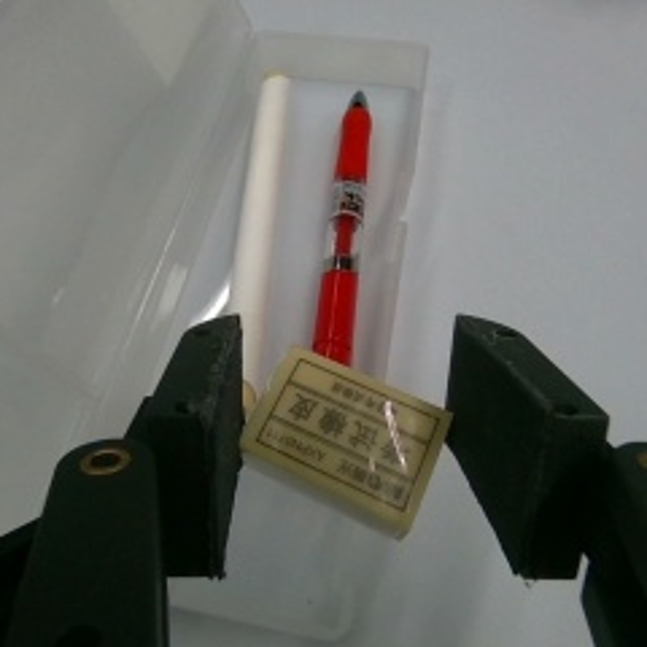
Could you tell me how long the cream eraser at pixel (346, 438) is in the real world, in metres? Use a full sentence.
End to end, the cream eraser at pixel (346, 438) spans about 0.030 m.
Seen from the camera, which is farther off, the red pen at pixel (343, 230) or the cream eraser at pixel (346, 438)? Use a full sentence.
Depth comparison of the red pen at pixel (343, 230) and the cream eraser at pixel (346, 438): the farther is the red pen.
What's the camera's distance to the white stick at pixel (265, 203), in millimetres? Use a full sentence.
Relative to the camera, the white stick at pixel (265, 203) sits at a depth of 202 mm.
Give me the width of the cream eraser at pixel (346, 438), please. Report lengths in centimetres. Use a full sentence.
Edge to edge, the cream eraser at pixel (346, 438) spans 2.0 cm.
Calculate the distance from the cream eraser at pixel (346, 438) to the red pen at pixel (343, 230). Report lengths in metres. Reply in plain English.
Straight-line distance, the cream eraser at pixel (346, 438) to the red pen at pixel (343, 230): 0.107 m.
